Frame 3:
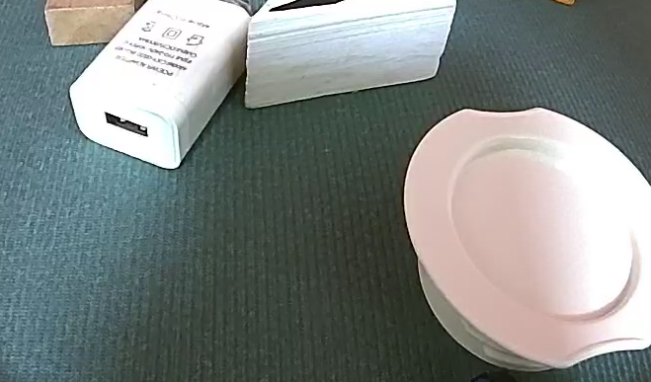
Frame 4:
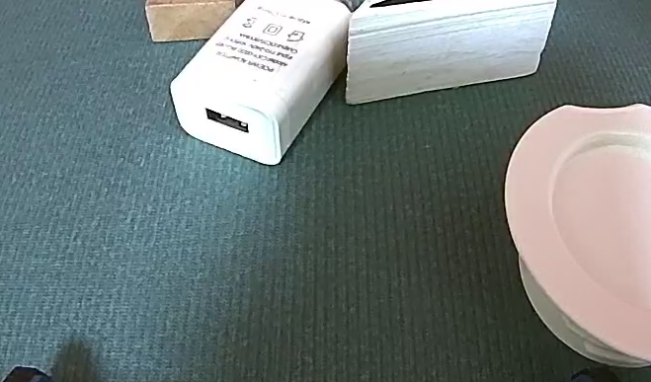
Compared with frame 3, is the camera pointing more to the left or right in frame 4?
left
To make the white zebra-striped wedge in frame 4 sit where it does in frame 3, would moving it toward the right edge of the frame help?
no
